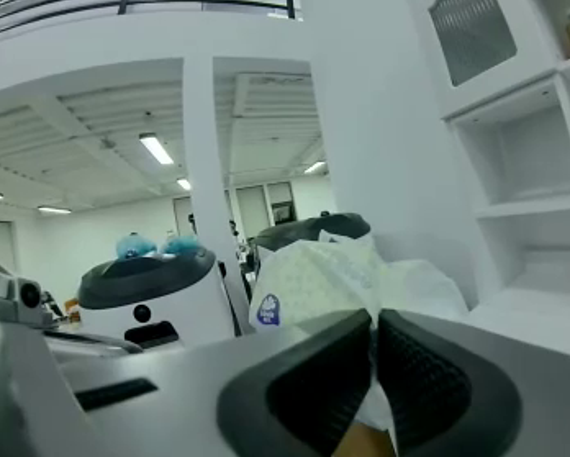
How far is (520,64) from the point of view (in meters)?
0.25

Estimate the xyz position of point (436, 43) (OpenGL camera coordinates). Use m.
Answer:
(0.339, 0.462, -0.426)

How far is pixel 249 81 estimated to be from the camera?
2.22 m

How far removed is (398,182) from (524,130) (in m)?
0.67

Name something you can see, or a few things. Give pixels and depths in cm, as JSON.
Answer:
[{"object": "pack", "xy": [312, 276], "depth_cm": 14.3}]

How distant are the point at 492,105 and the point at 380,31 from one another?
36.77 inches

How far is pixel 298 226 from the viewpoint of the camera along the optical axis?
1062mm

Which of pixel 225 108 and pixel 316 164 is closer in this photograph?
pixel 225 108

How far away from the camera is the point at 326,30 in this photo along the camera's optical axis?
1.47m

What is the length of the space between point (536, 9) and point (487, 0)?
4.30 inches

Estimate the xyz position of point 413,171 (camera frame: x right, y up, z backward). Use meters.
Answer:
(0.556, 0.251, -0.969)

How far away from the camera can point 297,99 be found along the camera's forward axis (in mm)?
2855

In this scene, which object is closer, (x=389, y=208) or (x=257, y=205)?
(x=389, y=208)

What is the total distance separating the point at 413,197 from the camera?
1.01 meters

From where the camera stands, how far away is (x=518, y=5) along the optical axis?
20.6 cm

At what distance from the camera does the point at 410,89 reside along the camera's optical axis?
86.2 centimetres

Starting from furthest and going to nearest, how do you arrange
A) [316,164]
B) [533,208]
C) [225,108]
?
[316,164] > [225,108] > [533,208]

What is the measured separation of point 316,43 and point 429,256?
5.906 feet
